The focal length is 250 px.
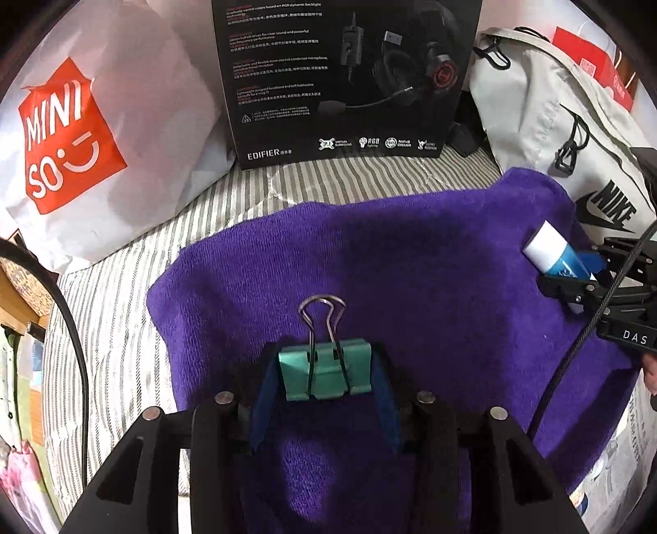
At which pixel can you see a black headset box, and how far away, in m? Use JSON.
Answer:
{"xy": [345, 77], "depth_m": 0.146}

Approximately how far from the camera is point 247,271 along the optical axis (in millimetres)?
127

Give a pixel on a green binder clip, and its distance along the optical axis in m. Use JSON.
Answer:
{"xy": [326, 374], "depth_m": 0.109}

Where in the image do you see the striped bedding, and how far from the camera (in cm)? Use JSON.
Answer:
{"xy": [254, 185], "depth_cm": 20.0}

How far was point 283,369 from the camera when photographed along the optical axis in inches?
4.19

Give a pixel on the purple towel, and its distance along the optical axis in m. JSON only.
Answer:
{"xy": [411, 279], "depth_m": 0.147}

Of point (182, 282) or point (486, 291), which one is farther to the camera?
point (486, 291)

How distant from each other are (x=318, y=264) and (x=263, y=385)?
75mm

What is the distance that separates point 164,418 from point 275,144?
0.212 meters

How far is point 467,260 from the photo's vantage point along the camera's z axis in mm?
155

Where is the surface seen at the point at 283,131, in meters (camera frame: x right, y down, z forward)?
(-0.035, -0.129, 0.182)

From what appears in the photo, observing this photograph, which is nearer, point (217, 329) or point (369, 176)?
point (217, 329)

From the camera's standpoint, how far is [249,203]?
0.189 meters

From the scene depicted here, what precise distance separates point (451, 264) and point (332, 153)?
0.146m

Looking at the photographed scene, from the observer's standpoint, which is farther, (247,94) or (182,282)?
(247,94)

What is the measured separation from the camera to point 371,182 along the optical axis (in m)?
0.204

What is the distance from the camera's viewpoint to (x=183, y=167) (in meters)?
0.154

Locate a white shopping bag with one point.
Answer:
(102, 136)

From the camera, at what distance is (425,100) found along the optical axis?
0.169 metres

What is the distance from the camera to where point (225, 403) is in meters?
0.071

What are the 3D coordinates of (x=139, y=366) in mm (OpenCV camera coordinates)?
(-118, 52, 123)

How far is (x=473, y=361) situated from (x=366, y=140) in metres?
0.202
